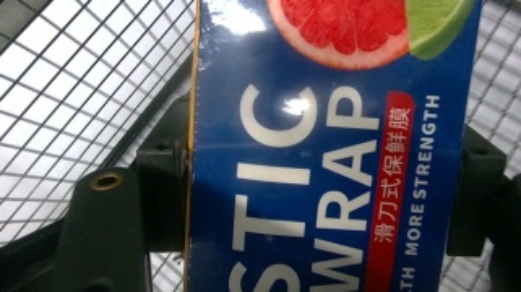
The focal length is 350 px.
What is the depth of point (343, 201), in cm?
6.2
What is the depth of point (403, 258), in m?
0.063
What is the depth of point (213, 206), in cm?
6.3
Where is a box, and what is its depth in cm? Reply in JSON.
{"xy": [338, 18], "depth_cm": 5.6}
